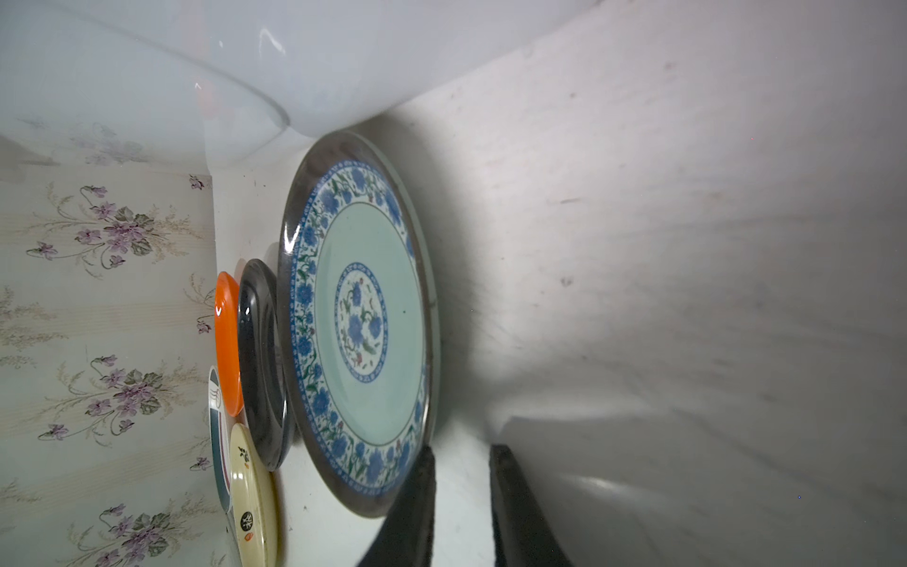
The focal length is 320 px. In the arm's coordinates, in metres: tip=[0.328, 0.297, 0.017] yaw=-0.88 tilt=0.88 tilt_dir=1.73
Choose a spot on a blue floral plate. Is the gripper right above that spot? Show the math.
Blue floral plate: at (357, 312)
Where the gripper would land: (458, 463)
Error right in the picture ≈ -0.072 m
Error up in the picture ≈ 0.034 m
Picture right, in the arm's axes = (cos(yaw), sin(yaw)) = (cos(-0.88), sin(-0.88)) = (0.637, -0.771)
Picture up, in the arm's axes = (-sin(yaw), cos(yaw)) = (0.771, 0.637)
Move = error right × picture right + error up × picture up = -0.072 × (0.637, -0.771) + 0.034 × (0.771, 0.637) = (-0.020, 0.077) m
New position = tip + move = (0.328, 0.297) + (-0.020, 0.077) = (0.308, 0.374) m
Length of the move = √((-0.020)² + 0.077²) = 0.080 m
Lined up (within 0.02 m)? 0.080 ≥ 0.02, so no
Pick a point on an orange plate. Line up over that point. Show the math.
Orange plate: at (228, 288)
Where the gripper would land: (458, 463)
Error right in the picture ≈ -0.374 m
Error up in the picture ≈ 0.026 m
Picture right, in the arm's axes = (cos(yaw), sin(yaw)) = (cos(-0.88), sin(-0.88)) = (0.637, -0.771)
Picture up, in the arm's axes = (-sin(yaw), cos(yaw)) = (0.771, 0.637)
Move = error right × picture right + error up × picture up = -0.374 × (0.637, -0.771) + 0.026 × (0.771, 0.637) = (-0.218, 0.305) m
New position = tip + move = (0.328, 0.297) + (-0.218, 0.305) = (0.110, 0.602) m
Length of the move = √((-0.218)² + 0.305²) = 0.375 m
Lined up before moving (within 0.02 m)? 0.375 ≥ 0.02, so no
